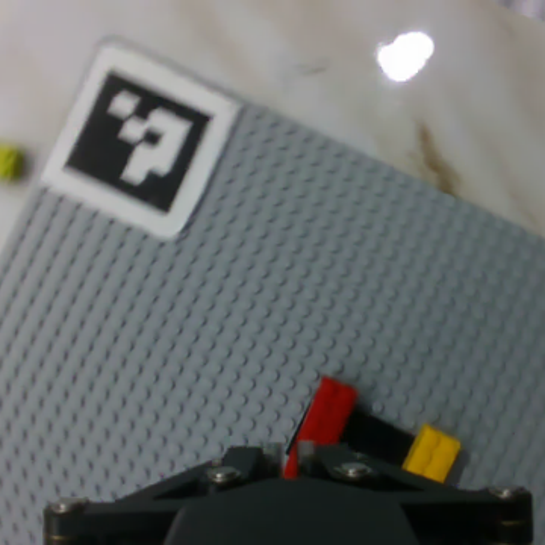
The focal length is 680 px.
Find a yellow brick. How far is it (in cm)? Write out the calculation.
Position in the image: (436, 448)
Opposite edges: (412, 445), (452, 464)
Apparent span = √((452 - 412)² + (464 - 445)²) = 44 px
Physical span ≈ 1.8 cm
Depth = focal length × physical span / apparent span = 680 × 1.8 / 44 = 27.8 cm
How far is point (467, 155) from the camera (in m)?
0.31
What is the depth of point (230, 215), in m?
0.30
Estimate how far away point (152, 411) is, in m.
0.30
